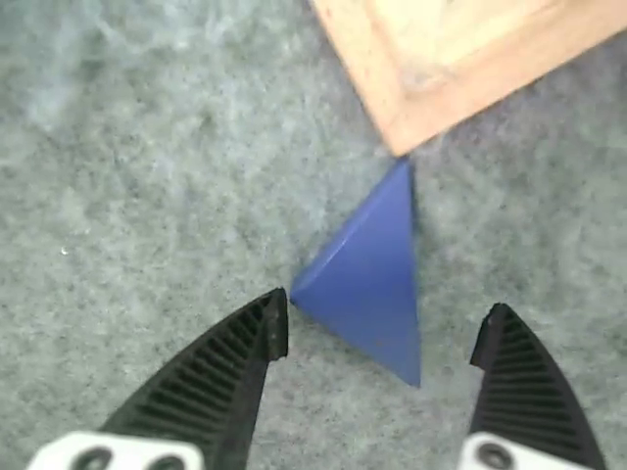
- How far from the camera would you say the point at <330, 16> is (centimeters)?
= 9.8
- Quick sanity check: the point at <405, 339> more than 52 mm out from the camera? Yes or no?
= Yes.
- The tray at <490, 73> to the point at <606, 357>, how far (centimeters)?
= 9.7
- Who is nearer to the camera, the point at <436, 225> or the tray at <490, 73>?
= tray at <490, 73>
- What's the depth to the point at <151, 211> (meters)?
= 0.120
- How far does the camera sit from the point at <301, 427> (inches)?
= 5.7
